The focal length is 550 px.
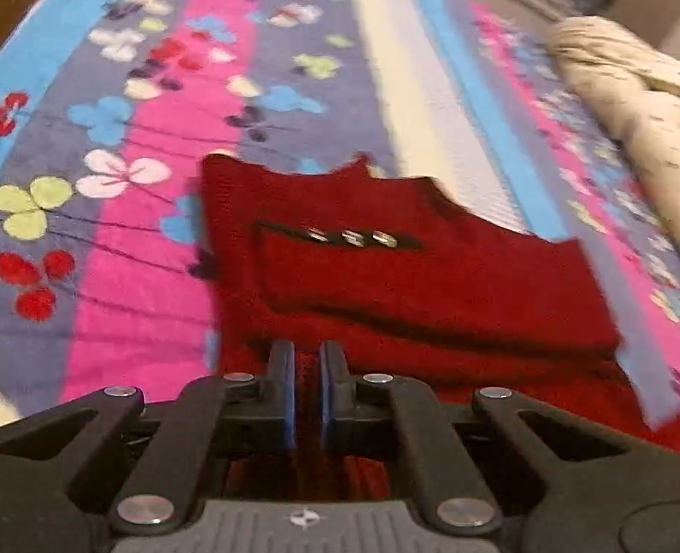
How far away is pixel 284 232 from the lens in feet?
1.491

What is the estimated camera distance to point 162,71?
0.570 metres

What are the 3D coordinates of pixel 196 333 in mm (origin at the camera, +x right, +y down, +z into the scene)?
(-101, 42, 377)

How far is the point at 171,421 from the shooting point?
0.083m

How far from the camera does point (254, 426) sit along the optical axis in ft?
0.314

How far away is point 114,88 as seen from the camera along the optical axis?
19.99 inches

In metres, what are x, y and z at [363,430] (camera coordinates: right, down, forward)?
(0.005, 0.028, 0.098)

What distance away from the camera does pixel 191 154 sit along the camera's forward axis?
0.500 metres

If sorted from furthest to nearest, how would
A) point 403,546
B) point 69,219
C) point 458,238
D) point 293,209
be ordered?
point 458,238
point 293,209
point 69,219
point 403,546

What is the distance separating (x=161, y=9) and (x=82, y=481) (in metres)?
0.756

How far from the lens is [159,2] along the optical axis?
0.681 m

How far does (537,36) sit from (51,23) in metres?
1.722

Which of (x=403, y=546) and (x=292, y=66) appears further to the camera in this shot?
(x=292, y=66)

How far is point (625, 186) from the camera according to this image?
1.132m

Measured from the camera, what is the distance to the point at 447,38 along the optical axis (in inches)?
46.72

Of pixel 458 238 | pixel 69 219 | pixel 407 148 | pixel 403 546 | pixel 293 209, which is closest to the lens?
pixel 403 546

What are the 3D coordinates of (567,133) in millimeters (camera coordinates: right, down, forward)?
(540, -323, 1168)

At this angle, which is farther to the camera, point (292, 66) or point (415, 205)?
point (292, 66)

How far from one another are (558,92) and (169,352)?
138.2 cm

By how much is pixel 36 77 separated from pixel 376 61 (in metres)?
0.583

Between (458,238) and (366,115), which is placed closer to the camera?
(458,238)

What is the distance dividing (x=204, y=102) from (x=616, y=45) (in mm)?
1362

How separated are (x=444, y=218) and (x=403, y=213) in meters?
0.060
